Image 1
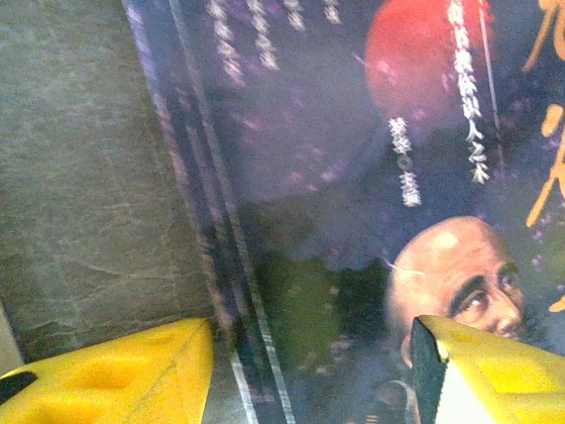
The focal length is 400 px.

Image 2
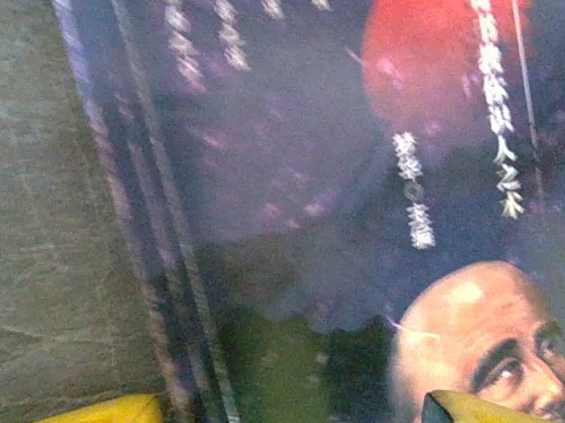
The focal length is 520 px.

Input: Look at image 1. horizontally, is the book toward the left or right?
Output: right
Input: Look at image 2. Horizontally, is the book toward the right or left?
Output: right
